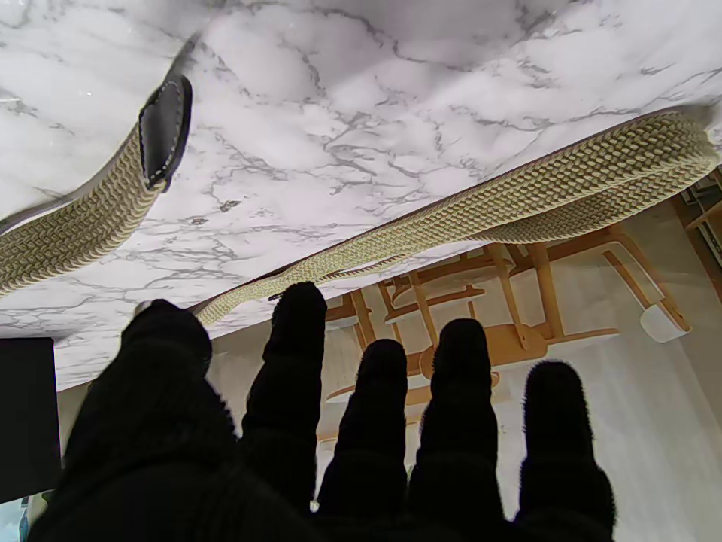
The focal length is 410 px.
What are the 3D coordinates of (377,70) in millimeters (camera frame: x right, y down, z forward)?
(6, -77, 162)

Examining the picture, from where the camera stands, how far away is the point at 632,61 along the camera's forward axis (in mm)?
193

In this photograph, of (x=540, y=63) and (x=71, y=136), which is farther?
(x=540, y=63)

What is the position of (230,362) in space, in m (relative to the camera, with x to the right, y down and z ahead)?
(-0.231, 0.162, 0.718)

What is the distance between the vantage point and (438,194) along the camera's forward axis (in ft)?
0.94

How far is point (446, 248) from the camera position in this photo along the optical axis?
42.2 centimetres

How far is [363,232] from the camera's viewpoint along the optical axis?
1.068ft

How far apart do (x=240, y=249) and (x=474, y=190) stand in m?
0.17

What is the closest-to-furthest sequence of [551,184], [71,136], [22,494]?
1. [71,136]
2. [551,184]
3. [22,494]

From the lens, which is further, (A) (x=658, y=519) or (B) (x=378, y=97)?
(A) (x=658, y=519)

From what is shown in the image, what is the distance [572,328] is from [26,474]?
64.1 cm

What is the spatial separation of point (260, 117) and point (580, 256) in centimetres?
55.5

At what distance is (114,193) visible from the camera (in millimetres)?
181

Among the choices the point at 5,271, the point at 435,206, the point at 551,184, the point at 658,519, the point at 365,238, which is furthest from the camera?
the point at 658,519

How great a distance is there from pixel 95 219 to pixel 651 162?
11.89 inches

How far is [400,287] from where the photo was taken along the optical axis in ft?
2.09

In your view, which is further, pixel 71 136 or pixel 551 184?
pixel 551 184

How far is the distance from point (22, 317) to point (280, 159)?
288 millimetres

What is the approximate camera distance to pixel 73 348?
0.46 m

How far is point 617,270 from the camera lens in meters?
0.57

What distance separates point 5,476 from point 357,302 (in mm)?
456

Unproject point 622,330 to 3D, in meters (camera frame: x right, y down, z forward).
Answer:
(0.350, 0.079, 0.551)

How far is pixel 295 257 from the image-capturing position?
346 millimetres
